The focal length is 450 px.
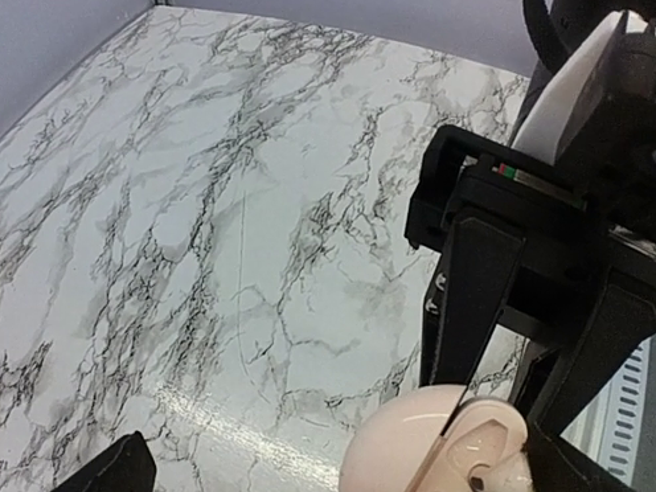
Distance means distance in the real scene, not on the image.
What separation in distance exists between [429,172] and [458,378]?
6.4 cm

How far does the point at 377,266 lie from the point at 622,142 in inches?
13.00

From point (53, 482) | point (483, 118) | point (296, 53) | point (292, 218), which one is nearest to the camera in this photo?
point (53, 482)

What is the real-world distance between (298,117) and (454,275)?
1.379 feet

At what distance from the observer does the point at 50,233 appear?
1.382 feet

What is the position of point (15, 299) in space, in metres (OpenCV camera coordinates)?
(-0.319, 0.057, 0.378)

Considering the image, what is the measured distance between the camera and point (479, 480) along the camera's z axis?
95 mm

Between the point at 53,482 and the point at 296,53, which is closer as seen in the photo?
the point at 53,482

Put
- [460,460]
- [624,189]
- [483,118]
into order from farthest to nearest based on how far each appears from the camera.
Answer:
[483,118] > [460,460] > [624,189]

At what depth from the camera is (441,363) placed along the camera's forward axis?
0.112 metres

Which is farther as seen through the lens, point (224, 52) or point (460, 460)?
point (224, 52)

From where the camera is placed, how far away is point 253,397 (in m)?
0.329

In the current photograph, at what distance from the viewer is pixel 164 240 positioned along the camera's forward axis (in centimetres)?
41.1

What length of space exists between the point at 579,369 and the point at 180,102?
1.768 feet

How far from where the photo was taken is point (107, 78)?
57.2cm

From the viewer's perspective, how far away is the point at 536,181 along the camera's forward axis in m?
0.122

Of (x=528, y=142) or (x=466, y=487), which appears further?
(x=528, y=142)

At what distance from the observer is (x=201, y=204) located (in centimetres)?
43.4

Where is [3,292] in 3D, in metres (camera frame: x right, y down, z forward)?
(-0.340, 0.052, 0.382)

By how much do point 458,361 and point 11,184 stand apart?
1.875 feet

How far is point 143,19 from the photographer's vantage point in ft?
2.207

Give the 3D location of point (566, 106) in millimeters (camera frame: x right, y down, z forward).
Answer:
(58, -33, 94)

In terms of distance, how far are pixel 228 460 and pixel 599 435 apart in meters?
0.295
